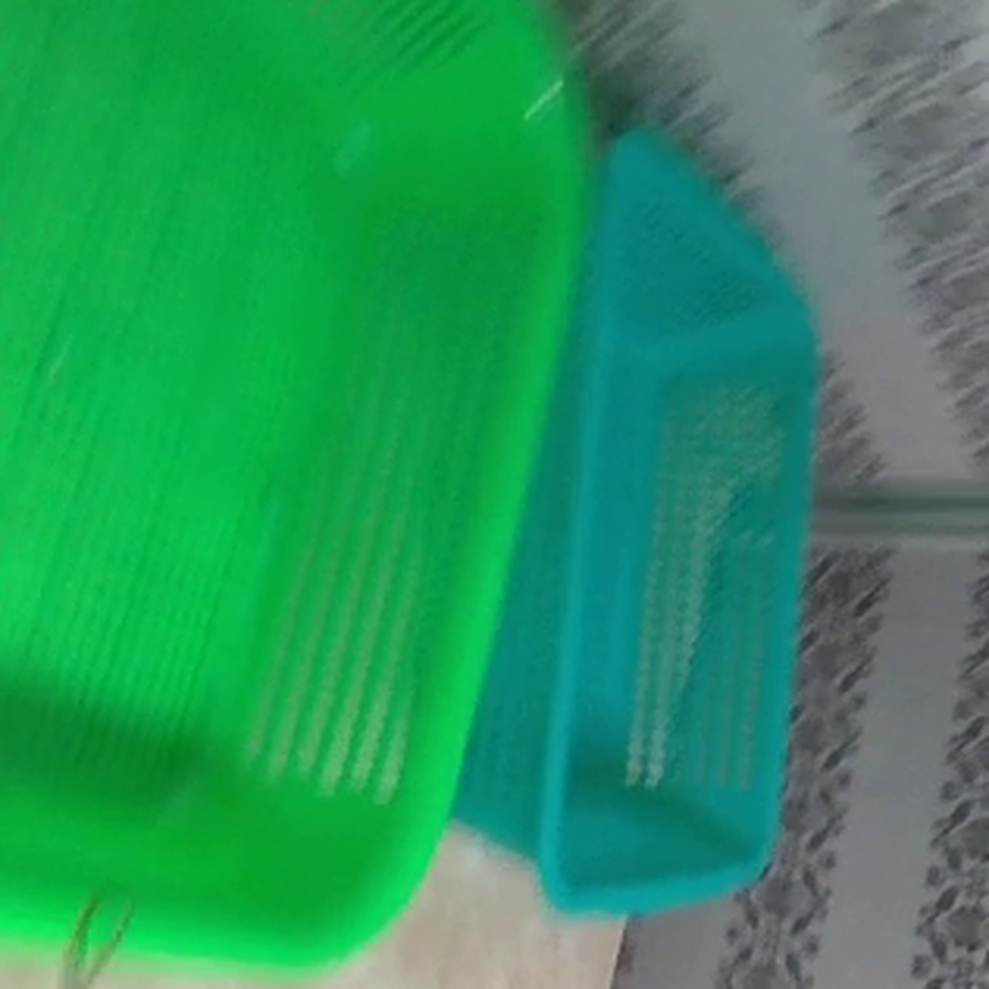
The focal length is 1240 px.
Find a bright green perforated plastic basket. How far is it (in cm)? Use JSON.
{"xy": [114, 445], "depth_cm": 43.1}
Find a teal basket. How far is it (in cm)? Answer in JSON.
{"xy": [630, 730], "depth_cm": 76.1}
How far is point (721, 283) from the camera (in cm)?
68.9
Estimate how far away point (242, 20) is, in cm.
46.6
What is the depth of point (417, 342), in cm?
50.9
